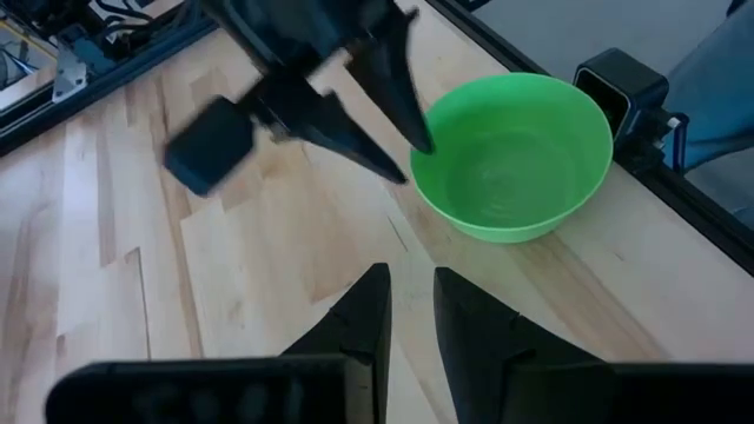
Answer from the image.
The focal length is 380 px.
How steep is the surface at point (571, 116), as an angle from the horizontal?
74°

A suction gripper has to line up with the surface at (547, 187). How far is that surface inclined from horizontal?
3°

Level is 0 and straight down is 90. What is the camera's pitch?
56°

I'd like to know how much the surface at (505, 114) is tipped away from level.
73°

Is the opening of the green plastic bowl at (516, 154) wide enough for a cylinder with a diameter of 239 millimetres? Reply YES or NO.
NO

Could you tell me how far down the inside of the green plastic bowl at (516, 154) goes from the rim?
43 millimetres

